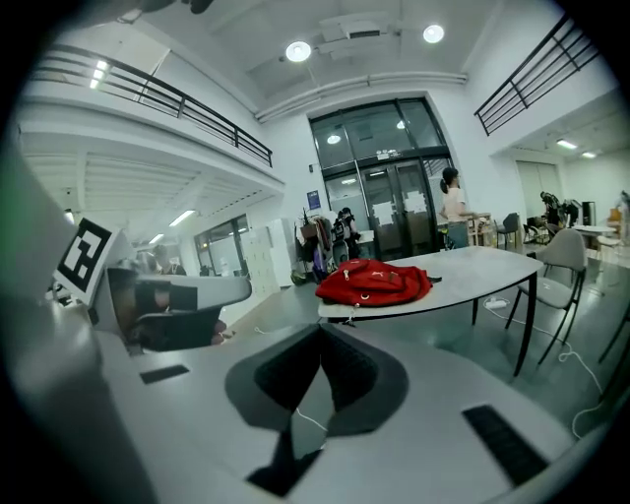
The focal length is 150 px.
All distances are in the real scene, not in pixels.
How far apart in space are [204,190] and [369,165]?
12.302 feet

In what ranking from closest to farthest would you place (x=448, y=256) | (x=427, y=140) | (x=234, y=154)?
(x=448, y=256) < (x=234, y=154) < (x=427, y=140)

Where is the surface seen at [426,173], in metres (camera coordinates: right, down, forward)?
(2.586, -1.888, 2.902)

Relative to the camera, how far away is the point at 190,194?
7.650 ft

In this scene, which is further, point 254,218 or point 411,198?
point 254,218

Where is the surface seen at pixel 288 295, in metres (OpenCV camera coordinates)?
(-0.616, 0.884, 2.871)

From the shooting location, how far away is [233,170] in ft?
6.830

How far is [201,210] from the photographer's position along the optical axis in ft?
10.425

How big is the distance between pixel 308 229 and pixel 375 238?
165.7 cm

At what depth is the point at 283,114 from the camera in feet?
10.345

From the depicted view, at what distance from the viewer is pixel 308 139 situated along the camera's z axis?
3.216m

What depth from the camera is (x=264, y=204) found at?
377.2 centimetres

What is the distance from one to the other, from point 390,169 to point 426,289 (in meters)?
3.646

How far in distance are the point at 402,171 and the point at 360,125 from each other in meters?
1.639

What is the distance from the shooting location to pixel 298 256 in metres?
3.478

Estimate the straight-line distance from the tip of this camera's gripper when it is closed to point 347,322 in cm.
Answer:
43.6

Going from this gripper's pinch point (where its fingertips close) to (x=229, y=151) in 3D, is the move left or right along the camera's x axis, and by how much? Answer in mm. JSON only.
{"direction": "left", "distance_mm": 1420}

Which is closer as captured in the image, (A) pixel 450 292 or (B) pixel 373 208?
(A) pixel 450 292

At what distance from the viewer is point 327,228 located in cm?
324.9

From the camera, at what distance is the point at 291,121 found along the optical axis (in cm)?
322.6

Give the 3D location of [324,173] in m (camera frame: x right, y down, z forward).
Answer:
(0.116, -1.978, 3.518)

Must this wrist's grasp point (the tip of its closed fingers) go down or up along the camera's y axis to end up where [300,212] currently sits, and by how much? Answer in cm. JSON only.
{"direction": "up", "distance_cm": 100.8}

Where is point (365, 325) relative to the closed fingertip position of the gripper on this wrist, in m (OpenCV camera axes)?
(0.157, 0.189, 0.341)

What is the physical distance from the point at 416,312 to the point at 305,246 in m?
2.876

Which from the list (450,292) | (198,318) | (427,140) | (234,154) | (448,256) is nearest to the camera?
(198,318)

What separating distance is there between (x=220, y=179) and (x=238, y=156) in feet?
1.855

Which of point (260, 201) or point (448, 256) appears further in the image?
point (260, 201)
